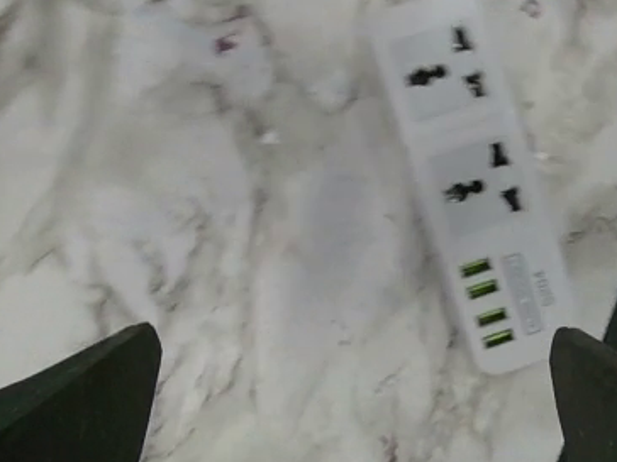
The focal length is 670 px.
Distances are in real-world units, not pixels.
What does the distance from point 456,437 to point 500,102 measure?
156 mm

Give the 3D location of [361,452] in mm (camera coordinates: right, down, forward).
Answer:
(25, 103, 303)

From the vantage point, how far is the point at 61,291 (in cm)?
31.2

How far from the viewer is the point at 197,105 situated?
0.31 m

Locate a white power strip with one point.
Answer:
[472, 178]

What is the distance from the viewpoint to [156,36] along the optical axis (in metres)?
0.31

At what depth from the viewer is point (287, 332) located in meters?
0.30

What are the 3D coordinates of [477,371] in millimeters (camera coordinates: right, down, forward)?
(78, 65, 299)

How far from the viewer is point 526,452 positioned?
0.30 metres

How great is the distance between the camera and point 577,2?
297 mm

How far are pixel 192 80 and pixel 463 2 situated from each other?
128 mm

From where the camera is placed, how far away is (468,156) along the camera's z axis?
300 millimetres

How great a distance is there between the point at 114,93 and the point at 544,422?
24.8cm

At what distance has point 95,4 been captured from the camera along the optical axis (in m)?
0.31

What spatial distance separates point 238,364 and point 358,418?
0.199ft
